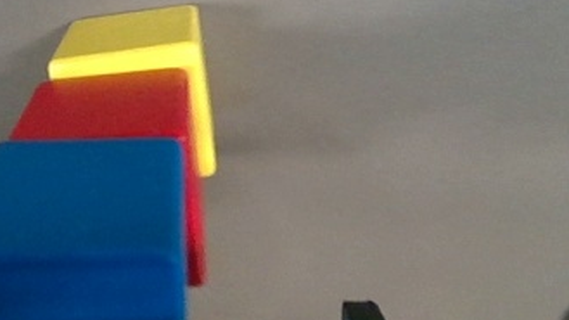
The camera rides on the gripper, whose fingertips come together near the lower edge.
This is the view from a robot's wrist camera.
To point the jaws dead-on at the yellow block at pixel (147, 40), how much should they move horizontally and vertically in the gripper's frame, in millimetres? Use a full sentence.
The sideways and vertical offset from the gripper's axis to the yellow block at pixel (147, 40) is 2 mm left and 62 mm up.
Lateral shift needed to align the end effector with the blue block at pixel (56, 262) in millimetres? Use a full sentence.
The left-right offset of the blue block at pixel (56, 262) with respect to the end effector is 15 mm left.
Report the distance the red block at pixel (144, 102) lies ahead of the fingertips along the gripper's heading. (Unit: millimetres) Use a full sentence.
The along-axis distance from the fingertips to the red block at pixel (144, 102) works out to 35 mm.
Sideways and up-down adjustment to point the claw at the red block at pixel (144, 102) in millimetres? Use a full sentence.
In the wrist camera view, aligning the jaws with the red block at pixel (144, 102) takes a move of 2 mm left and 47 mm up.
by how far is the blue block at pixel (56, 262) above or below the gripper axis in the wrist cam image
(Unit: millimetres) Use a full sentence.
In the wrist camera image, the vertical offset of the blue block at pixel (56, 262) from the gripper's pointing line is 26 mm up.
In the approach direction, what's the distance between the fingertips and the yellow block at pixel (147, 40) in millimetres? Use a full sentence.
Measured along the approach axis, the fingertips are short of the yellow block at pixel (147, 40) by 67 mm.
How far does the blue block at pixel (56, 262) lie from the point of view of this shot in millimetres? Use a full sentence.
The distance between the lens and the blue block at pixel (56, 262) is 131 mm.
